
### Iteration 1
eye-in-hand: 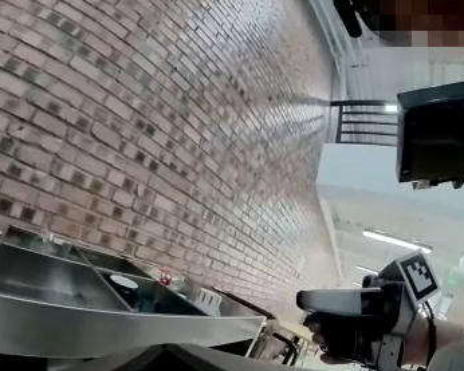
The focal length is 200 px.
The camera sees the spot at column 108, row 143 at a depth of 657 millimeters.

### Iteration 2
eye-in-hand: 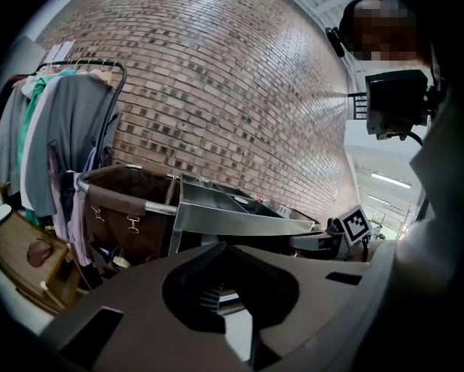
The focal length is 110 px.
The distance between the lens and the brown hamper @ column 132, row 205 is 203 millimeters.
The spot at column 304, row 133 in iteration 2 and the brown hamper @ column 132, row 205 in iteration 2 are 1547 millimeters apart.
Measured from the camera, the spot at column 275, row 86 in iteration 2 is 799 millimeters away.
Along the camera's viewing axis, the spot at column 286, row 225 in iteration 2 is 459 millimeters out.
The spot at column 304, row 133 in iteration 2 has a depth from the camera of 1110 millimeters.
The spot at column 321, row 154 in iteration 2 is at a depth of 1379 millimeters.
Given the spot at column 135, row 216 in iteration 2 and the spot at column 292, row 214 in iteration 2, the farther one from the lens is the spot at column 292, row 214 in iteration 2.
